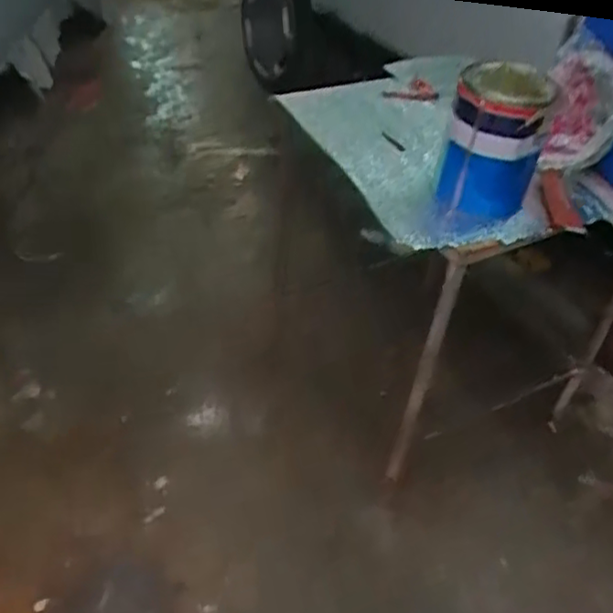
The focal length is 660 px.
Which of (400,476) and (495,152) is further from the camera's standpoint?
(400,476)

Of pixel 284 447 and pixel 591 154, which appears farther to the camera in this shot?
pixel 284 447

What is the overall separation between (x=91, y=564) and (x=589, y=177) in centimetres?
125.2

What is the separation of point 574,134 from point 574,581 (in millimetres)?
930

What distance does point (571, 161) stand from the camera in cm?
114.2

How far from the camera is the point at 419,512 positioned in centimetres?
153.3

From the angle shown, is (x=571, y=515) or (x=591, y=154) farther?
(x=571, y=515)

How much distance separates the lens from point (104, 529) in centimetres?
145.5

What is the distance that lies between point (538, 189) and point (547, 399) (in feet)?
2.43

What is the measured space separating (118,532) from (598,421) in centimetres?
120.3

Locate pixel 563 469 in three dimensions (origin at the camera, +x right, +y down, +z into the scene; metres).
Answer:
(0.618, 0.393, 1.577)

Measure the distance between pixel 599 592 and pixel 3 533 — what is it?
139.6 centimetres

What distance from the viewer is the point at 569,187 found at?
1122mm

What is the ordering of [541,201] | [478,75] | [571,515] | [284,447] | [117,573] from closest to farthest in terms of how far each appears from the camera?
1. [478,75]
2. [541,201]
3. [117,573]
4. [571,515]
5. [284,447]

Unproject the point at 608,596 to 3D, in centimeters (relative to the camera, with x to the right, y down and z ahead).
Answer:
(63.8, 61.1, 138.3)

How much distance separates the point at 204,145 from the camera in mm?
2259

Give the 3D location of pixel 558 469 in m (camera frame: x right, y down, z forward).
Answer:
(0.606, 0.393, 1.576)

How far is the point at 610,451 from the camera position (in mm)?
1625

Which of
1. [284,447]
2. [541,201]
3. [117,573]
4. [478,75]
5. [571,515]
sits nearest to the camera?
[478,75]

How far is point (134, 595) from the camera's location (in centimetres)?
134.8

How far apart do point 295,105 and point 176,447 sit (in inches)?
36.69

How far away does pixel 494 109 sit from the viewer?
36.84 inches

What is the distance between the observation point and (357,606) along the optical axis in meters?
1.53
